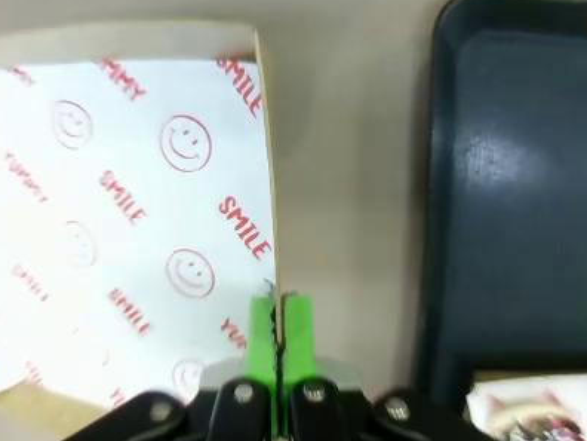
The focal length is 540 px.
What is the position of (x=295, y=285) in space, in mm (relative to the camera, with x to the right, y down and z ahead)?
(2, 40, 332)

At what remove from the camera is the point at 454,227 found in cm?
30.8

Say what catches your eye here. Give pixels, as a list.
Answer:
- empty lined box (113, 245)

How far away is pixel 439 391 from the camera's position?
33.3cm

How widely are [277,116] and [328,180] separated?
4.7 cm

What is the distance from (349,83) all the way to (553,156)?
5.11 inches

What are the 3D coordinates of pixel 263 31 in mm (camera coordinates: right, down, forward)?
(-17, -108, 295)

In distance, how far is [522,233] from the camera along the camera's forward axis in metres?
0.305

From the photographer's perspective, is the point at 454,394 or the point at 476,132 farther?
the point at 454,394

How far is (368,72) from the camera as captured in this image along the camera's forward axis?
0.296 m

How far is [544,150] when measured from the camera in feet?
0.960

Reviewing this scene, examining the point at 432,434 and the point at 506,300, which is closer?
the point at 432,434

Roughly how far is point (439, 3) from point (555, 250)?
16.4cm

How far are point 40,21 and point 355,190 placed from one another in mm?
227

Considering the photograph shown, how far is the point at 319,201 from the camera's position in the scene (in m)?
0.317

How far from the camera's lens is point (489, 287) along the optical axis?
0.315m

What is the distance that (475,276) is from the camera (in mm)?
314

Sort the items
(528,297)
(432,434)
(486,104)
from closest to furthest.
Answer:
(432,434) < (486,104) < (528,297)
